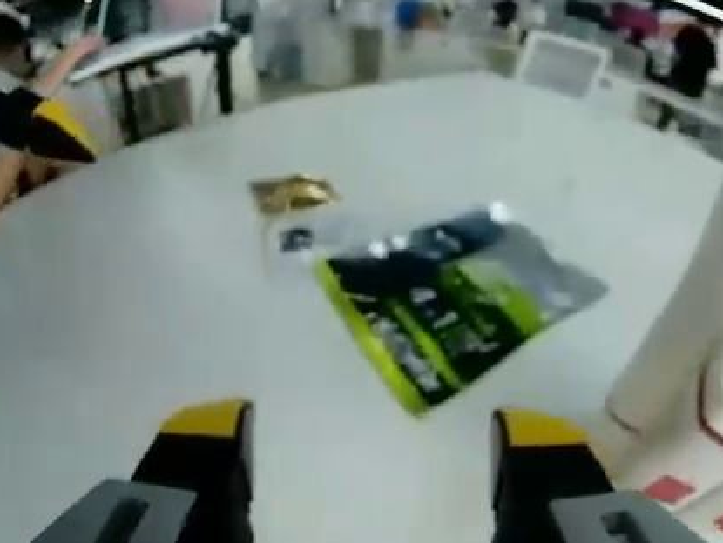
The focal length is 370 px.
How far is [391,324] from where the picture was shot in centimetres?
19.5

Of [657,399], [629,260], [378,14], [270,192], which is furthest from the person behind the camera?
[378,14]

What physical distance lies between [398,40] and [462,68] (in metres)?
0.528

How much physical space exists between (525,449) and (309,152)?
1.183ft

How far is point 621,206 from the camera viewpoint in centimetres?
30.7

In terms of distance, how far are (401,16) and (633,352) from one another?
296.9 centimetres

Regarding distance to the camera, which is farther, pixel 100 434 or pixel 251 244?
pixel 251 244

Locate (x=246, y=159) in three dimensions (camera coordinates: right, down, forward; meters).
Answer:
(-0.123, -0.118, 0.368)

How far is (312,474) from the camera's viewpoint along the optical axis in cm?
13.3

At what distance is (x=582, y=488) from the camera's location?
0.061 metres

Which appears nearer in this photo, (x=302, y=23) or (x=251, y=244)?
(x=251, y=244)

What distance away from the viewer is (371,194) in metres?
0.308

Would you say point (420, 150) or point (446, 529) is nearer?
point (446, 529)

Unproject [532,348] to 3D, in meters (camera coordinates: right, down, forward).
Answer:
(0.090, 0.043, 0.179)

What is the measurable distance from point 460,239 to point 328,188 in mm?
124

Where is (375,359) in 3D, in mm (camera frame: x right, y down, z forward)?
(7, 43, 178)

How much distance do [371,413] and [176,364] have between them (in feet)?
0.334

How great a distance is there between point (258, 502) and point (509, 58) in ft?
8.763

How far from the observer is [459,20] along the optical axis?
2.518 m

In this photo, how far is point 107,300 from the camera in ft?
0.663

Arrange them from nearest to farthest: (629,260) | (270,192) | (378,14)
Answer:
1. (629,260)
2. (270,192)
3. (378,14)

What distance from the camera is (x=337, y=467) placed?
13.6 centimetres

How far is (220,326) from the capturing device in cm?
19.3
